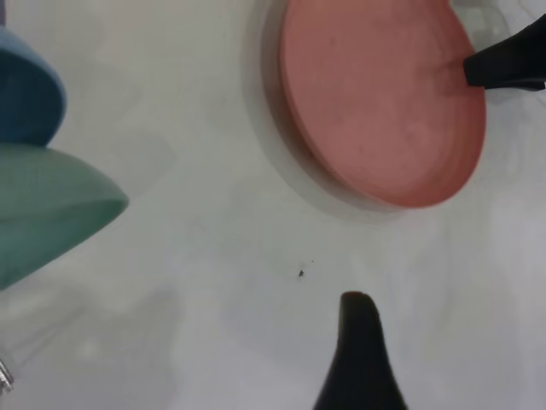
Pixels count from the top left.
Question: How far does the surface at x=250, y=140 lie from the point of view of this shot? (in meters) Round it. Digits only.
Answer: 0.34

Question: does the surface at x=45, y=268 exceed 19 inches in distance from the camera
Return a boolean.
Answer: false

